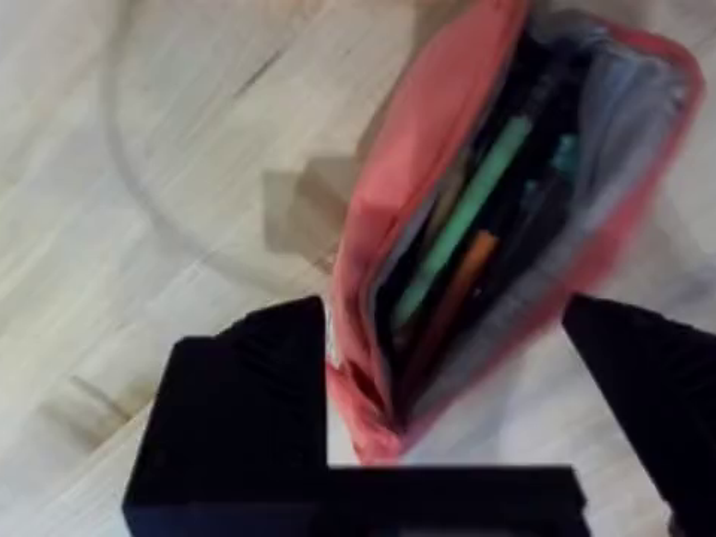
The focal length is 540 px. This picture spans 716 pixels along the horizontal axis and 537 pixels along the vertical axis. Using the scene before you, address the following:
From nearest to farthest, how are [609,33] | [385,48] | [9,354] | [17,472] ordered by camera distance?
[609,33] → [385,48] → [9,354] → [17,472]

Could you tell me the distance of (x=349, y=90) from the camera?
27.0cm

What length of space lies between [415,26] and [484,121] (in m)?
0.07

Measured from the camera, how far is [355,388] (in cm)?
23.2

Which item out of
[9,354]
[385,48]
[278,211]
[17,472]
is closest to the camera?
[385,48]

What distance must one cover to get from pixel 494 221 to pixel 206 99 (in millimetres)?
153

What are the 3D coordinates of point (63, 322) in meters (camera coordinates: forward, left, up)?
(0.316, 0.178, -0.033)

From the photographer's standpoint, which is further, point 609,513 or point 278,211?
point 609,513

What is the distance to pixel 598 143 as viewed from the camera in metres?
0.22

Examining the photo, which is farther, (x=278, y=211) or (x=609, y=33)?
(x=278, y=211)

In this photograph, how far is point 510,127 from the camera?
0.23 m

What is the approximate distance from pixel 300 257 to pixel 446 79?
0.441ft

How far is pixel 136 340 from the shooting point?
12.64 inches

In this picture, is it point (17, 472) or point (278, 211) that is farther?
point (17, 472)

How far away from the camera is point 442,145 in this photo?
21.5 cm

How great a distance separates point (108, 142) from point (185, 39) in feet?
0.22

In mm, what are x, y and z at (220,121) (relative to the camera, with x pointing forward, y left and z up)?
(274, 71, 75)

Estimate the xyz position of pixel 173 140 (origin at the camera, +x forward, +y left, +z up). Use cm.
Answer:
(27.8, 9.6, 6.6)

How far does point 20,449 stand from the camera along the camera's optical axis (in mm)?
350

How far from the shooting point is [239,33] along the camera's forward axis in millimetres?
259

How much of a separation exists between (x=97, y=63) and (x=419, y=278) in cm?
19.0

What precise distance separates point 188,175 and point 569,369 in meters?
0.25

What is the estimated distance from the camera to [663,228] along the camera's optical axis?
0.30 meters
